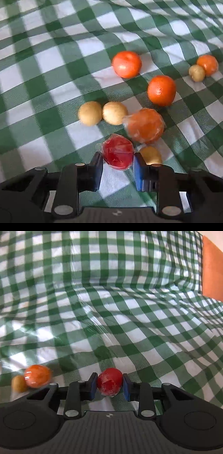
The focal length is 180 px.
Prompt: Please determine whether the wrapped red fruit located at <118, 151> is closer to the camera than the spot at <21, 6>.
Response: yes

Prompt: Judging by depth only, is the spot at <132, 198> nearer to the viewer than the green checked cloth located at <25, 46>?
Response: yes

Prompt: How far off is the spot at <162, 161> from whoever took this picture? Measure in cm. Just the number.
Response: 18

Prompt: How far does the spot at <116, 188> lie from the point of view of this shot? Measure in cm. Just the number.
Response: 17

